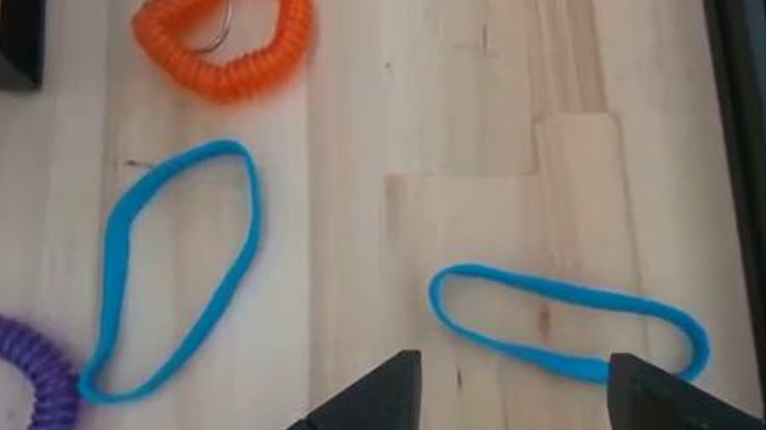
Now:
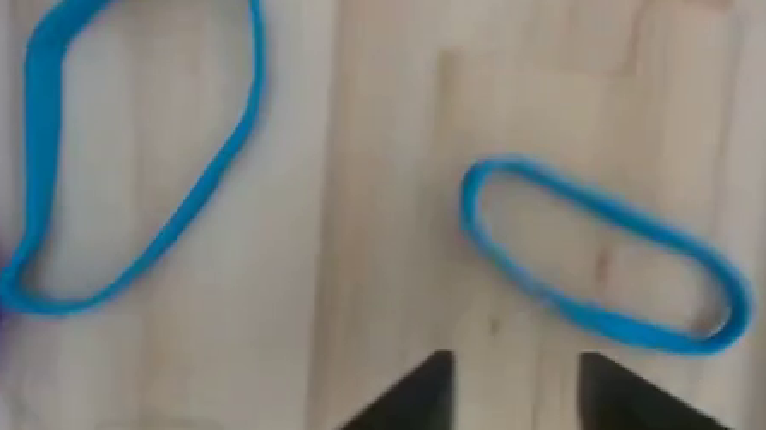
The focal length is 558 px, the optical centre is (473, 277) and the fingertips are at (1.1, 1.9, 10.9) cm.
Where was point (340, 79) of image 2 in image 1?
[314, 210]
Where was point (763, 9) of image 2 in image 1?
[635, 106]
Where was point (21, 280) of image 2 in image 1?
[95, 379]
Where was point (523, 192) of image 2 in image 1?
[468, 276]
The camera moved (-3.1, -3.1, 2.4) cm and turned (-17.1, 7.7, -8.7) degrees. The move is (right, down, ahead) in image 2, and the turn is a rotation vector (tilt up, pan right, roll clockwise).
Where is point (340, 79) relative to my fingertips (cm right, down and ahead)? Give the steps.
In image 1: (314, 210)
Lens distortion: small
Corrected for the turn = (314, 210) rotated by (17.1, -7.7, 8.7) degrees = (237, -13)
Parallax in x = 237 − 340 = -103 px
Pixels from centre = 237 − 473 = -236 px
Depth = (focal length × move right − pixels from centre × move ahead) ÷ parallax = (558 × (-3.1) − (-236) × 2.4) ÷ (-103) = (-1729.8 − (-566.4)) ÷ (-103) = -1163.4 ÷ (-103) = 11.3 cm
Right of the camera = (x − centre x) × depth ÷ focal length = (340 − 473) × 11.3 ÷ 558 = -2.7 cm
Down from the camera = (y − centre y) × depth ÷ focal length = (79 − 277) × 11.3 ÷ 558 = -4.0 cm
Offset = (right, down, depth) − fingertips = (-2.7, -4.0, 11.3) − (1.1, 1.9, 10.9) = (-3.8, -5.9, 0.4) cm
Between the fingers? no
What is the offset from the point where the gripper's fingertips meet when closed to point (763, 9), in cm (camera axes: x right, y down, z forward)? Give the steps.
In image 1: (635, 106)
Lens distortion: small
Corrected for the turn = (635, 106) rotated by (17.1, -7.7, 8.7) degrees = (613, -65)
Parallax in x = 613 − 763 = -150 px
Pixels from centre = 613 − 473 = 140 px
Depth = (focal length × move right − pixels from centre × move ahead) ÷ parallax = (558 × (-3.1) − 140 × 2.4) ÷ (-150) = (-1729.8 − 336) ÷ (-150) = -2065.8 ÷ (-150) = 13.8 cm
Right of the camera = (x − centre x) × depth ÷ focal length = (763 − 473) × 13.8 ÷ 558 = 7.2 cm
Down from the camera = (y − centre y) × depth ÷ focal length = (9 − 277) × 13.8 ÷ 558 = -6.6 cm
Offset = (right, down, depth) − fingertips = (7.2, -6.6, 13.8) − (1.1, 1.9, 10.9) = (6.1, -8.5, 2.9) cm
Between the fingers? no
